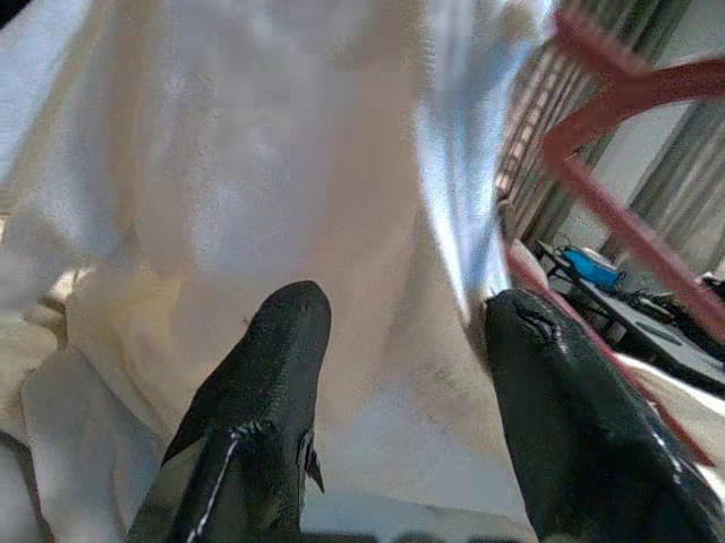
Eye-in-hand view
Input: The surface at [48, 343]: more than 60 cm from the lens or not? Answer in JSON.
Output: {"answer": false}
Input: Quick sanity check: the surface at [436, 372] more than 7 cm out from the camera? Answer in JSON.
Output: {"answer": true}
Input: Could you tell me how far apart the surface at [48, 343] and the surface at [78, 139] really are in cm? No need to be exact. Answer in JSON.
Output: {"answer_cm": 17}
